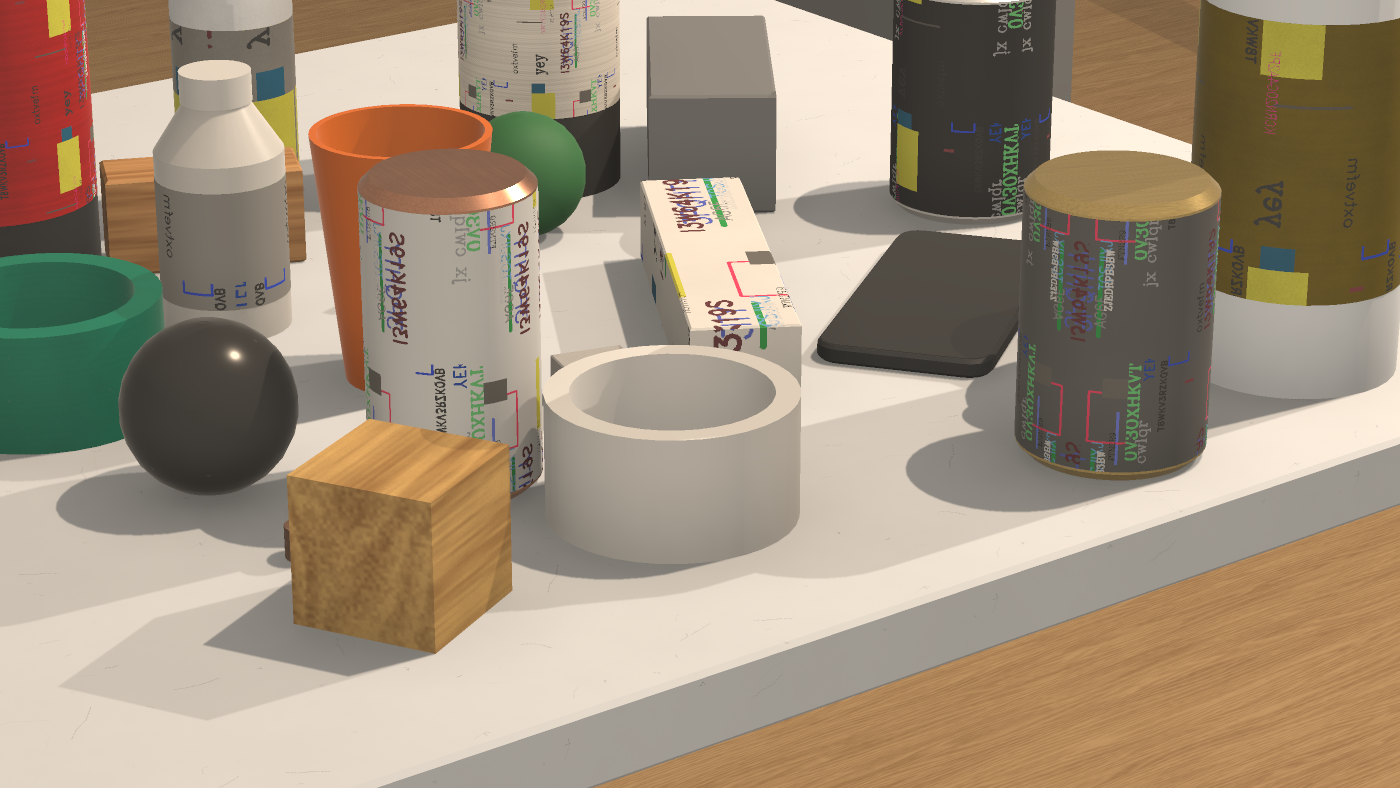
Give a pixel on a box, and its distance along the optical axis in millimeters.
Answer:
(715,271), 1422 millimeters

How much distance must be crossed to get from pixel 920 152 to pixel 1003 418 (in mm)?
243

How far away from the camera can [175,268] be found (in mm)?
1440

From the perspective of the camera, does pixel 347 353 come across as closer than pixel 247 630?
No

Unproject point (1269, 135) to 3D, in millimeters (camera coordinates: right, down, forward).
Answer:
(223, -101, 1354)

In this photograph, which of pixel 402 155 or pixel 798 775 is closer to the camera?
pixel 402 155

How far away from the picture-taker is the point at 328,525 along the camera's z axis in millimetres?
1175

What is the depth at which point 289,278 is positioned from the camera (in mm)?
1462

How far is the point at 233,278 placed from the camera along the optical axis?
4.712 ft

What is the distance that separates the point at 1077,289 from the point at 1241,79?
5.10 inches

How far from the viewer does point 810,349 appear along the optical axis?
4.729ft

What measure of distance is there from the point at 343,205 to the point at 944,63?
12.93 inches

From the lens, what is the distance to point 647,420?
1312 mm

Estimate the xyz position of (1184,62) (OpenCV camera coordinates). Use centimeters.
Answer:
(59.1, -40.4, 422.4)

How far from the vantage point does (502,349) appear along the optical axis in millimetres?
1267

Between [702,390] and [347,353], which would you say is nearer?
[702,390]

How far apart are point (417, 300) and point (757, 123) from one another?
0.369m

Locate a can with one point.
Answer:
(454, 299)

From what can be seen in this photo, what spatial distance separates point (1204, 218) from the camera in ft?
4.211
